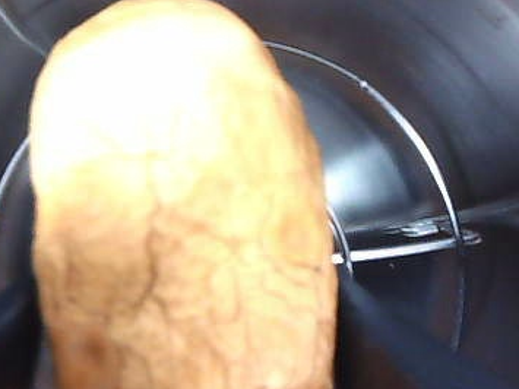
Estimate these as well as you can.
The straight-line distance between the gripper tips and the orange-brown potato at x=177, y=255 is 0.031 meters.
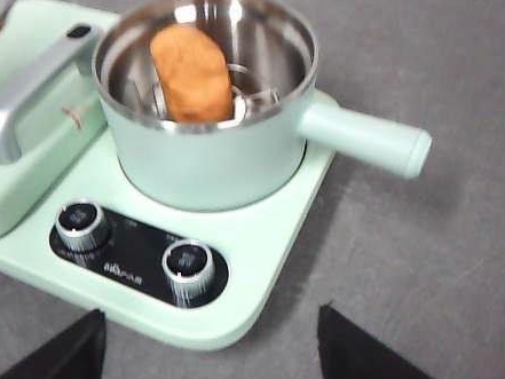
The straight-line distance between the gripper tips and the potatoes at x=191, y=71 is 0.259 meters.
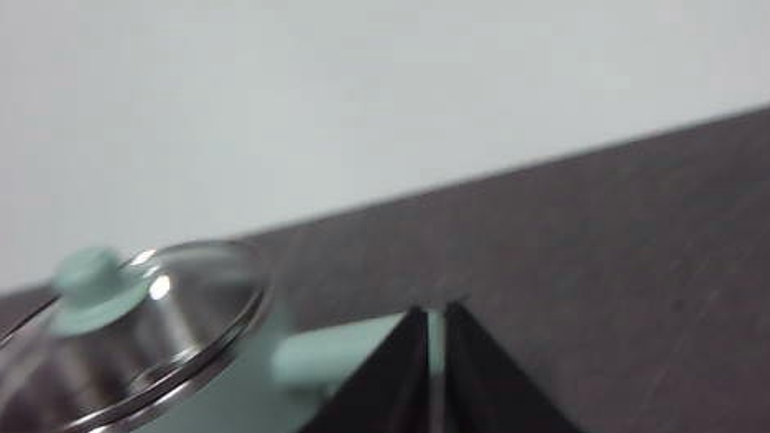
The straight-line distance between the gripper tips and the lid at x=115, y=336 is 0.270 meters.
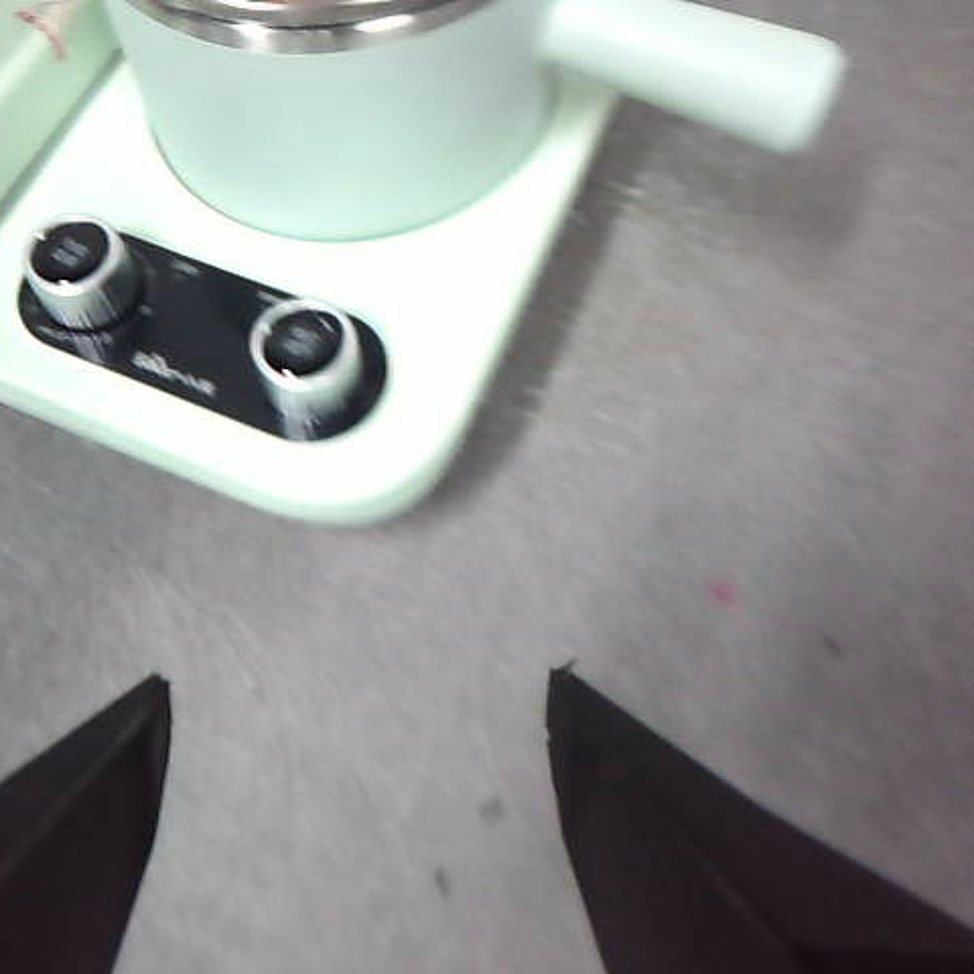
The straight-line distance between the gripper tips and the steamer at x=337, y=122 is 0.199 meters.
